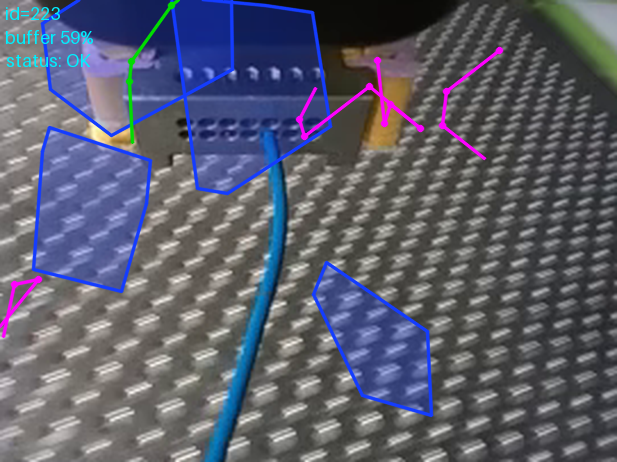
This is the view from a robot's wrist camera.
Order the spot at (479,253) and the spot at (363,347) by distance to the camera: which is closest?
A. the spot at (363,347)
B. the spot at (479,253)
A. the spot at (363,347)

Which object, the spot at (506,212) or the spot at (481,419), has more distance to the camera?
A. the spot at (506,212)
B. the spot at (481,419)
A. the spot at (506,212)

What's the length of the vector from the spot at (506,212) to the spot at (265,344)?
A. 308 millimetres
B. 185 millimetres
B. 185 millimetres

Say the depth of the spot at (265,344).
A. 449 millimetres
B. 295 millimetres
B. 295 millimetres

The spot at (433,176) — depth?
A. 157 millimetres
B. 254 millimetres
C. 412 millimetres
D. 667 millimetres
C. 412 millimetres

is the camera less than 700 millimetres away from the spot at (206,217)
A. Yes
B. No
A. Yes

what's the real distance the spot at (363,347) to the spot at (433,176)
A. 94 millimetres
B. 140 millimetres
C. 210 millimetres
B. 140 millimetres

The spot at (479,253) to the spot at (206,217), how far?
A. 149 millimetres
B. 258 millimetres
A. 149 millimetres

